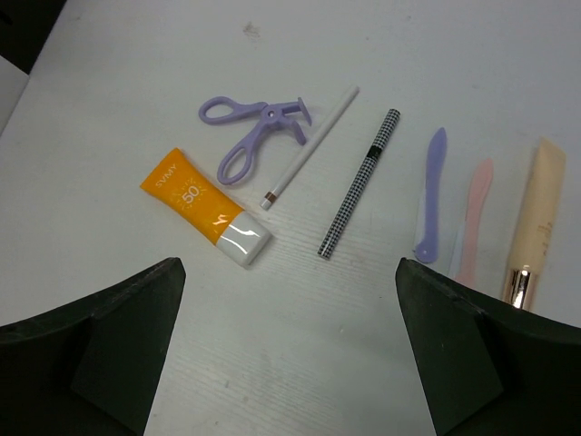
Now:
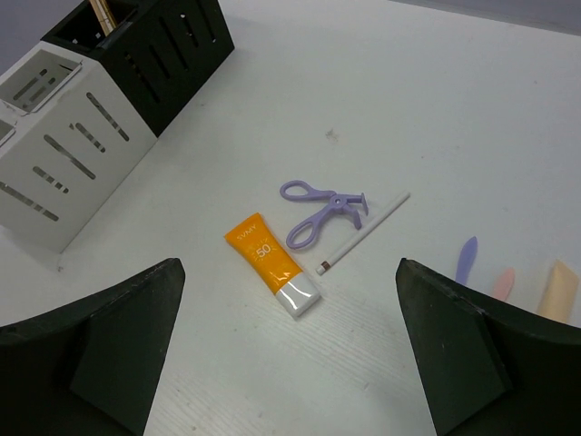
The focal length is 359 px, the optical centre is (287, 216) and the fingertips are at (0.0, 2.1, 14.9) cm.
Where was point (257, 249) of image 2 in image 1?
[183, 194]
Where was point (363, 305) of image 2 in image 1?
[323, 236]
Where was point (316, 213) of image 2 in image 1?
[247, 134]
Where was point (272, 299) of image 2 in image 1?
[214, 250]
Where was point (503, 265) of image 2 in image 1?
[478, 156]
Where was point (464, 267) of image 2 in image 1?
[434, 166]
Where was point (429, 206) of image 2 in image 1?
[384, 99]
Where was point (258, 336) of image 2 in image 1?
[207, 296]
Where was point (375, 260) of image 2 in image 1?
[328, 178]
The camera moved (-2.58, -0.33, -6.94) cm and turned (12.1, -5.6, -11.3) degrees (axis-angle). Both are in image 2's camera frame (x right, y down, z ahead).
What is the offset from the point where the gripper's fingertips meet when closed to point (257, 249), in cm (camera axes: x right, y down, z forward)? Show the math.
In image 1: (183, 194)
Lens distortion: small
With the camera's turn undone = (183, 194) rotated by (-12.1, 5.6, 11.3) degrees = (218, 253)
Shift in x = 218 - 257 = -39 px
Pixels from centre = 218 - 287 = -69 px
Depth = (focal length × move right - pixels from centre × move ahead) / shift = (359 × (-2.58) - (-69) × (-6.94)) / (-39) = (-926.22 - 478.86) / (-39) = -1405.08 / (-39) = 36.0 cm
Right of the camera = (x - centre x) × depth / focal length = (257 - 287) × 36.0 / 359 = -3.0 cm
Down from the camera = (y - centre y) × depth / focal length = (249 - 216) × 36.0 / 359 = 3.3 cm
Offset = (right, down, depth) - fingertips = (-3.0, 3.3, 36.0) - (0.0, 2.1, 14.9) = (-3.0, 1.2, 21.1) cm
Between the fingers? no
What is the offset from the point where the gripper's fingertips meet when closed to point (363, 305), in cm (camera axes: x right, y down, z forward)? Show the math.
In image 1: (323, 236)
Lens distortion: small
With the camera's turn undone = (323, 236) rotated by (-12.1, 5.6, 11.3) degrees = (348, 325)
Shift in y = 325 - 305 = 20 px
Pixels from centre = 325 - 216 = 109 px
Depth = (focal length × move down - pixels from centre × move ahead) / shift = (359 × (-0.33) - 109 × (-6.94)) / 20 = (-118.47 - (-756.46)) / 20 = 637.99 / 20 = 31.9 cm
Right of the camera = (x - centre x) × depth / focal length = (363 - 287) × 31.9 / 359 = 6.8 cm
Down from the camera = (y - centre y) × depth / focal length = (305 - 216) × 31.9 / 359 = 7.9 cm
Offset = (right, down, depth) - fingertips = (6.8, 7.9, 31.9) - (0.0, 2.1, 14.9) = (6.8, 5.8, 17.0) cm
Between the fingers? no
